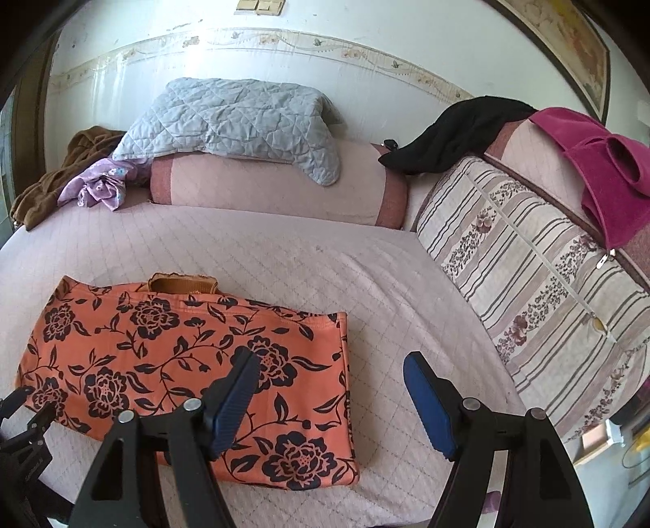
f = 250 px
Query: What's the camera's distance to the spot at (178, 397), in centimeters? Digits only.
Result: 21.9
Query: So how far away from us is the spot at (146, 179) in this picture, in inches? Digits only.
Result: 22.8
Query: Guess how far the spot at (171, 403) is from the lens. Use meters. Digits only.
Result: 0.210
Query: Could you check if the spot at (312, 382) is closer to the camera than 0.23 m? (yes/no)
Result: No
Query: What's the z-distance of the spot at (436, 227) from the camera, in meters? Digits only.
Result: 0.687
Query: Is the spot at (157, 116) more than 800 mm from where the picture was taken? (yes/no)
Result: No
